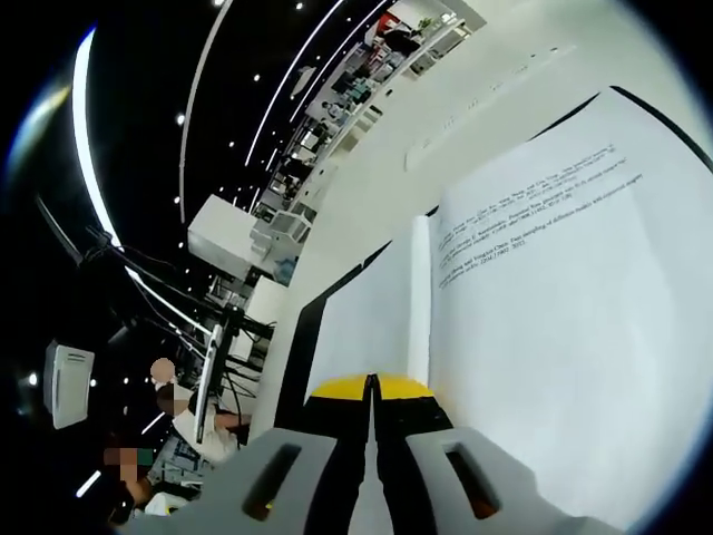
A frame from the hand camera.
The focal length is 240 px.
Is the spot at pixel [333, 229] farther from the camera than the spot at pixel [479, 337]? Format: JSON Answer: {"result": true}
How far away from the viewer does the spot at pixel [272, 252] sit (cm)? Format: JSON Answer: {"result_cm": 368}
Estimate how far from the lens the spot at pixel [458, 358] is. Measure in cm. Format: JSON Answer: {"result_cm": 10}
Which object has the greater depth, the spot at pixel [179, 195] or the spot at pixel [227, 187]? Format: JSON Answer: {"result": "spot at pixel [227, 187]"}
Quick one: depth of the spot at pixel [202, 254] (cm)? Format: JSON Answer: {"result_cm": 397}
